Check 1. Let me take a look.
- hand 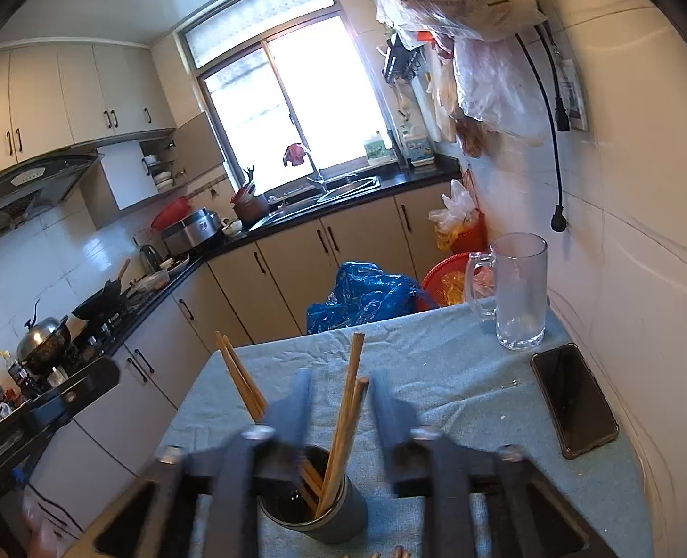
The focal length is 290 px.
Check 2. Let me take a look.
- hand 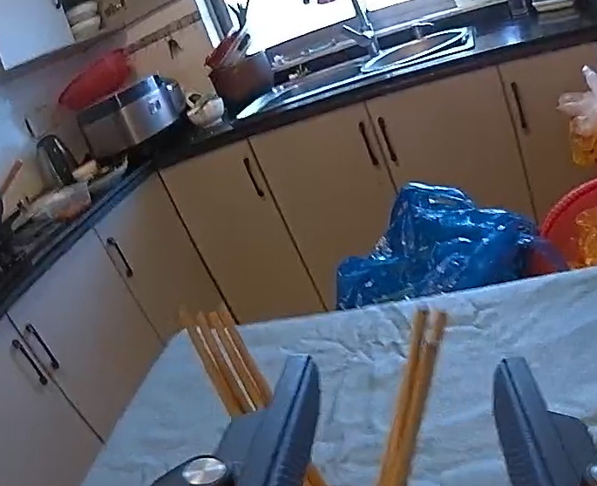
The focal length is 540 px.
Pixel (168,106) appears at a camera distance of 173.8 cm.
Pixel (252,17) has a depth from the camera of 196.6 cm.
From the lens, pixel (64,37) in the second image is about 168.4 cm away.
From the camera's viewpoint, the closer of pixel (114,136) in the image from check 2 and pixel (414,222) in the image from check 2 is pixel (414,222) in the image from check 2.
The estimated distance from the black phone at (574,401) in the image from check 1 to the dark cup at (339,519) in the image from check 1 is 29.2 cm.
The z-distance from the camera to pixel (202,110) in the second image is 172.9 cm.
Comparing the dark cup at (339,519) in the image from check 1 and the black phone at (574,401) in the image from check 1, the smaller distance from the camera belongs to the dark cup.
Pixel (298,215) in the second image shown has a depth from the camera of 162.6 cm.
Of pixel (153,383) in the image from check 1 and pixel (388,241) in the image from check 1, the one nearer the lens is pixel (153,383) in the image from check 1.
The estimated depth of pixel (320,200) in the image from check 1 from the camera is 153.0 cm.
